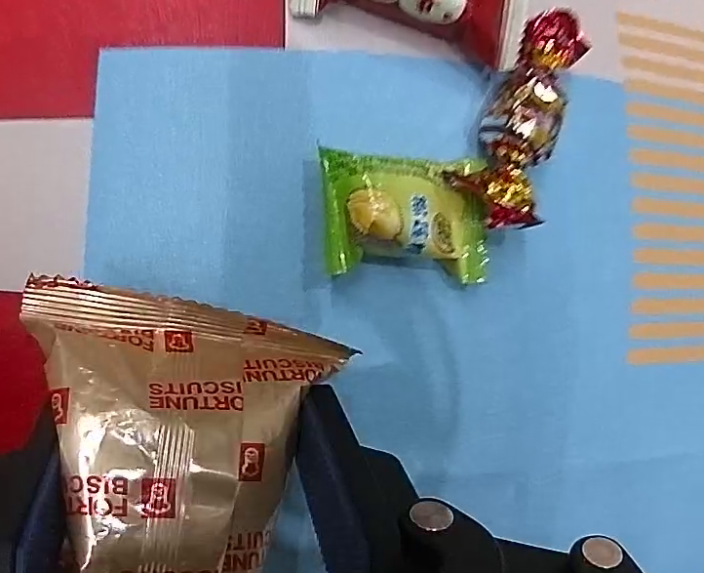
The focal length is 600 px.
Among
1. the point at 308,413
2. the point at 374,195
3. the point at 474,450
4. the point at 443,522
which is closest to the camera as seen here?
the point at 443,522

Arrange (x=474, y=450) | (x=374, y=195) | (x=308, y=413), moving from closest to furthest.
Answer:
(x=308, y=413) < (x=374, y=195) < (x=474, y=450)

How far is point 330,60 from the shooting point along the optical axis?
0.486 feet

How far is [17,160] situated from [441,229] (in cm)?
11.0

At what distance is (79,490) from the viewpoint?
89 mm

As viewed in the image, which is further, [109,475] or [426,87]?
[426,87]

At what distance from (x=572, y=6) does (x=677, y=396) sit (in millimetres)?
118

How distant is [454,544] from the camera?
7.8 centimetres

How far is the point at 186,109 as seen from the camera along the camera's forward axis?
0.471 ft

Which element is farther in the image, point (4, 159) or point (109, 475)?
point (4, 159)

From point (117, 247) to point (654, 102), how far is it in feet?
0.53

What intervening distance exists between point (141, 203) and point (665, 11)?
173mm

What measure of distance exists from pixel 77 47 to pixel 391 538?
139 mm

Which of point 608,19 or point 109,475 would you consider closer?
point 109,475

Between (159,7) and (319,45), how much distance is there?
0.04m

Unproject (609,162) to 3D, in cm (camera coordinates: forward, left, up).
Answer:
(15.9, -7.6, 3.3)

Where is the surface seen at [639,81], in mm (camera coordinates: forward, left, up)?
(161, -91, 57)

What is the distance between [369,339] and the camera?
0.495ft

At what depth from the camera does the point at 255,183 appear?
0.15 metres

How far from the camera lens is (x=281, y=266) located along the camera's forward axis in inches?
5.82

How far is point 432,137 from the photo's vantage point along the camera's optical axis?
0.499 ft

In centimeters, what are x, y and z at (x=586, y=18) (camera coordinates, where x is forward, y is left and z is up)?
(15.8, -7.5, 7.6)

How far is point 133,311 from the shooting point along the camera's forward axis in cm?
10.6
